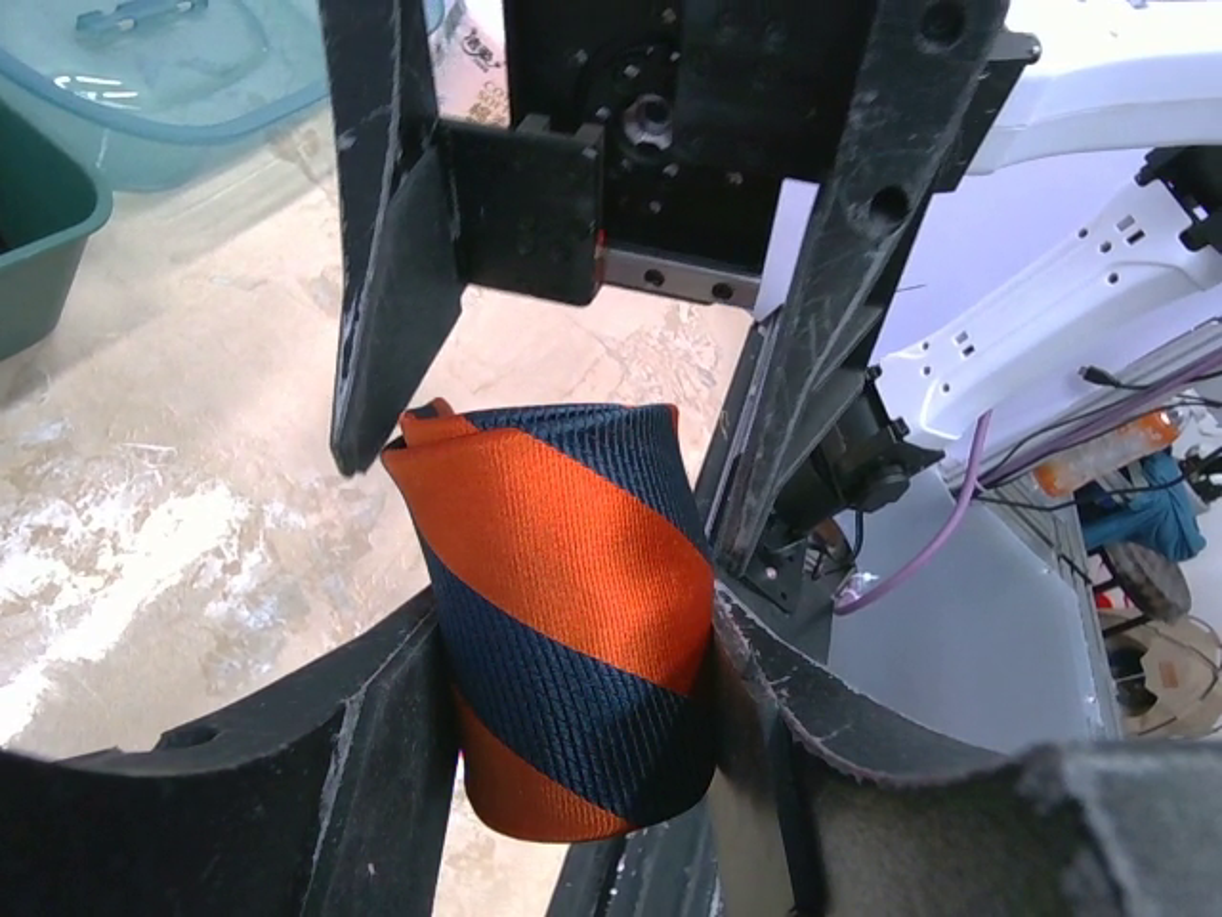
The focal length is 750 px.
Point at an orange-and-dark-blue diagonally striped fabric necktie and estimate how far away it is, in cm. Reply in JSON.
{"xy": [554, 514], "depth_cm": 10.5}
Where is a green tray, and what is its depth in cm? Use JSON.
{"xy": [52, 201], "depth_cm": 30.4}
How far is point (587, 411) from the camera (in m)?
0.108
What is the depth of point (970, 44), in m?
0.132
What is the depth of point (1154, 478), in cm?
126.5
